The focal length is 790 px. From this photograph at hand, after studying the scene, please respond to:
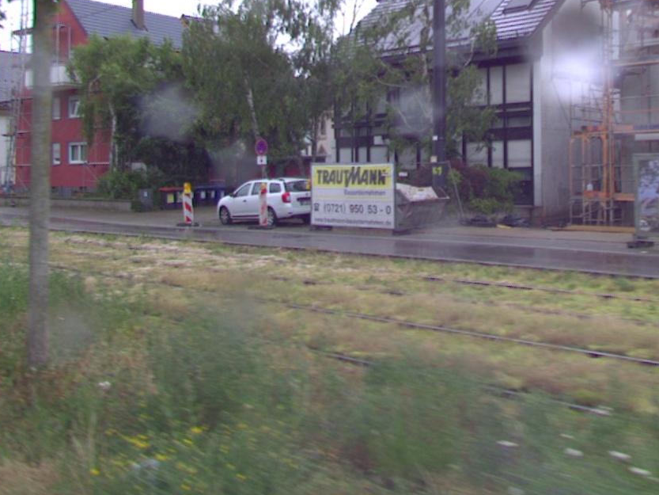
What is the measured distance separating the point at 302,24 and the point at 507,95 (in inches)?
315

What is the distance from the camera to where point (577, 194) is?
2551 centimetres

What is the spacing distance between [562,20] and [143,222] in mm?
18509

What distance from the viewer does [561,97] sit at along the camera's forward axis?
28.4 m

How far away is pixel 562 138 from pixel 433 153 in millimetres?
5693

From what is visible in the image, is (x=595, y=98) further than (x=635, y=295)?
Yes

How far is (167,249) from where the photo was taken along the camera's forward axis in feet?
61.1

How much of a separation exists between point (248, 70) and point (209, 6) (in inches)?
146

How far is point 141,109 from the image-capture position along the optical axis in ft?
132

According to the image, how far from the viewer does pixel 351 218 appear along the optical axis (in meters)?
22.7

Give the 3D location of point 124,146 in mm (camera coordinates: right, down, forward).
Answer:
(-10119, -5010, 41232)

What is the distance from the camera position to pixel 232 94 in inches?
1151

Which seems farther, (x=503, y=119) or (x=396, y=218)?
(x=503, y=119)

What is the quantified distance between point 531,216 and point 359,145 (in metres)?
10.2

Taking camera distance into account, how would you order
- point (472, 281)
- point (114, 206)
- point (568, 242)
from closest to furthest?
point (472, 281)
point (568, 242)
point (114, 206)

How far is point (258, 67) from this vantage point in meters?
30.0

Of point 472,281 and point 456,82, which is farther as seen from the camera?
point 456,82

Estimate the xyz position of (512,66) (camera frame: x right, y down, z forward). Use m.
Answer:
(6.78, -6.52, 28.33)

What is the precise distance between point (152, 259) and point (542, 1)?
748 inches

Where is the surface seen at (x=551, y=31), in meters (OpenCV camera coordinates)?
(8.16, -7.72, 27.77)

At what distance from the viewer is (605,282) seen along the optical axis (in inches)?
415

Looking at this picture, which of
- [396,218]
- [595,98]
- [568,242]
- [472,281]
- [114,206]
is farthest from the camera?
[114,206]

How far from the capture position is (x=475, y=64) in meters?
29.6
